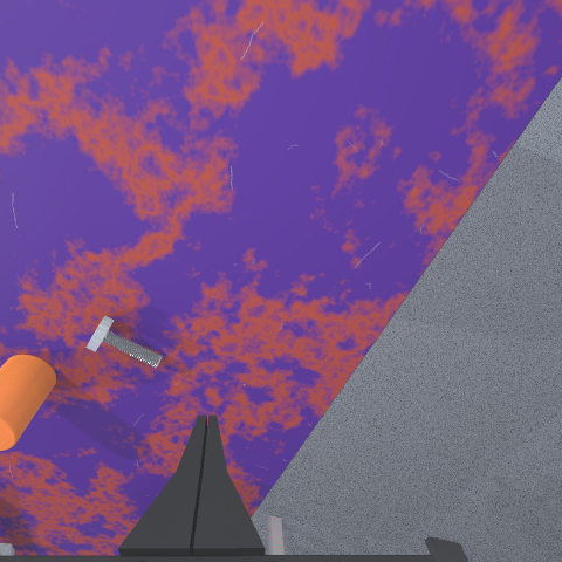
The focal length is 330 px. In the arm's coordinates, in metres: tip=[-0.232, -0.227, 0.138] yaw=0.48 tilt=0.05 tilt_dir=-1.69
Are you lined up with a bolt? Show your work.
Bolt: pixel (121, 343)
Going straight down, the gripper lands at: (219, 332)
Gap right in the picture ≈ -0.054 m
Gap up in the picture ≈ 0.001 m
Picture right, in the arm's axes = (cos(yaw), sin(yaw)) = (cos(0.48), sin(0.48)) = (0.887, 0.462)
Picture up, in the arm's axes = (-sin(yaw), cos(yaw)) = (-0.462, 0.887)
Move = gap right × picture right + gap up × picture up = -0.054 × (0.887, 0.462) + 0.001 × (-0.462, 0.887) = (-0.048, -0.024) m
Target = tip + move = (-0.232, -0.227) + (-0.048, -0.024) = (-0.280, -0.251) m
Distance to move = √((-0.048)² + (-0.024)²) = 0.054 m
Lined up (within 0.02 m)? 0.054 ≥ 0.02, so no
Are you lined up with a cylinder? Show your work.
Cylinder: pixel (6, 403)
Going straight down, the gripper lands at: (219, 332)
Gap right in the picture ≈ -0.112 m
Gap up in the picture ≈ -0.020 m
Picture right, in the arm's axes = (cos(yaw), sin(yaw)) = (cos(0.48), sin(0.48)) = (0.887, 0.462)
Picture up, in the arm's axes = (-sin(yaw), cos(yaw)) = (-0.462, 0.887)
Move = gap right × picture right + gap up × picture up = -0.112 × (0.887, 0.462) + (-0.020) × (-0.462, 0.887) = (-0.090, -0.069) m
Target = tip + move = (-0.232, -0.227) + (-0.090, -0.069) = (-0.322, -0.296) m
Distance to move = √((-0.090)² + (-0.069)²) = 0.113 m
Lined up (within 0.02 m)? 0.113 ≥ 0.02, so no
